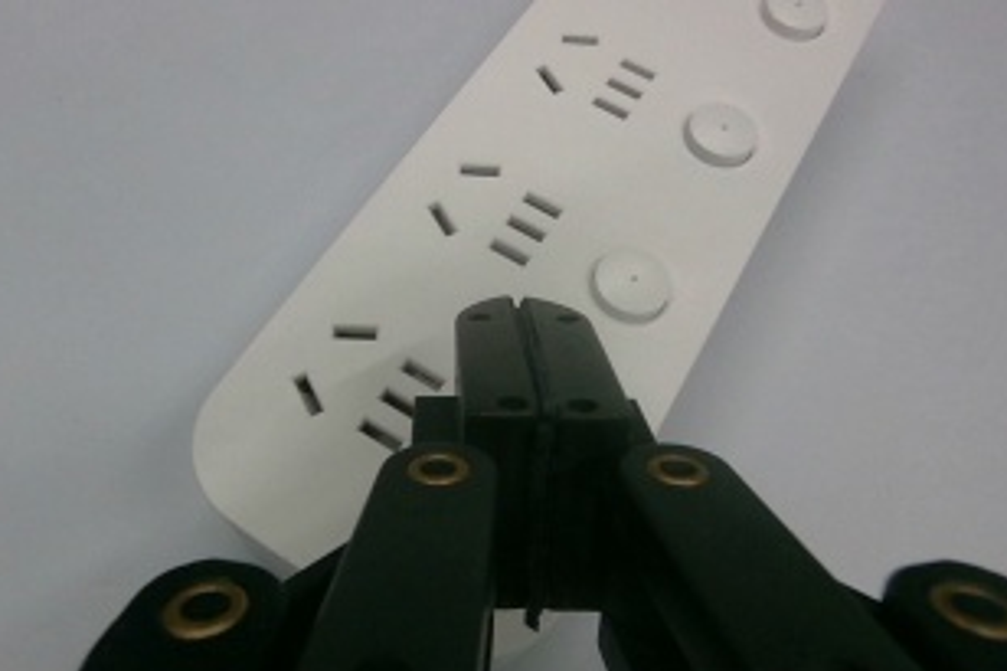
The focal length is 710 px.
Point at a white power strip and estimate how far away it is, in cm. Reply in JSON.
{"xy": [586, 188], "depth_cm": 14.2}
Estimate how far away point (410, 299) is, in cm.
13.1
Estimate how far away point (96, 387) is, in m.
0.153
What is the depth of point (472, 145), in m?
0.145
